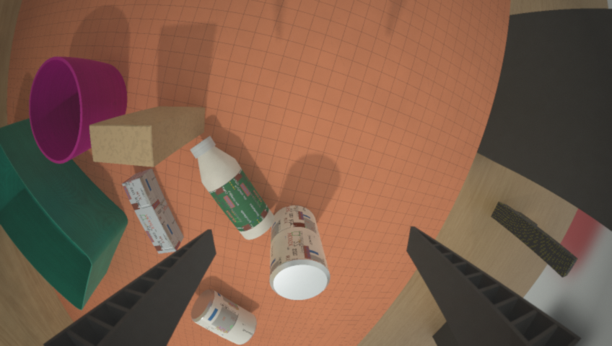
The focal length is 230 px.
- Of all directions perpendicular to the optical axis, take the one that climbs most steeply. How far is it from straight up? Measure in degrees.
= 68
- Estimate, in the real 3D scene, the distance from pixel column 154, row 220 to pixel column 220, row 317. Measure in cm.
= 20
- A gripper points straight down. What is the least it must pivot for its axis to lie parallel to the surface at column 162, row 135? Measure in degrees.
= 0
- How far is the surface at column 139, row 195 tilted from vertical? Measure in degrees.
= 90
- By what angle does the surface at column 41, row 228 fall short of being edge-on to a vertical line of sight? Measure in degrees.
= 0
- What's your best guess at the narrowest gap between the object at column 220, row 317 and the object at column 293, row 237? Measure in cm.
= 16
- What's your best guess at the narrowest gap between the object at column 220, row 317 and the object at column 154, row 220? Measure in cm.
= 11
